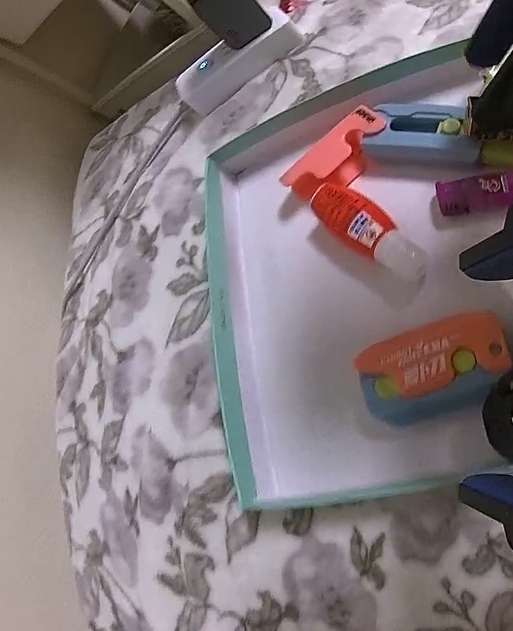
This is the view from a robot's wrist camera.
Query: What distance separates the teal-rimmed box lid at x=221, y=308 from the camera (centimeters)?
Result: Approximately 25.3 centimetres.
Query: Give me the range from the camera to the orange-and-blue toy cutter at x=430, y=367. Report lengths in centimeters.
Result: Approximately 17.1 centimetres.
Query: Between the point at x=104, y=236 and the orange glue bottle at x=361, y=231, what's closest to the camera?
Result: The orange glue bottle at x=361, y=231.
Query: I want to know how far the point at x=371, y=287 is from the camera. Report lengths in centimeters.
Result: Approximately 22.1 centimetres.
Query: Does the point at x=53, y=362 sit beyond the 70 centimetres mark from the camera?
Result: Nope.
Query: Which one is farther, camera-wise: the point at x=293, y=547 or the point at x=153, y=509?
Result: The point at x=153, y=509.
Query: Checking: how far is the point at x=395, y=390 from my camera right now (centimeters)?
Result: Approximately 18.0 centimetres.
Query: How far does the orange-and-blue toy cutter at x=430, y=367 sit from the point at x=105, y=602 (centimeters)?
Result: Approximately 35.2 centimetres.
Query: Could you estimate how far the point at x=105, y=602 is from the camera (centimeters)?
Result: Approximately 31.1 centimetres.
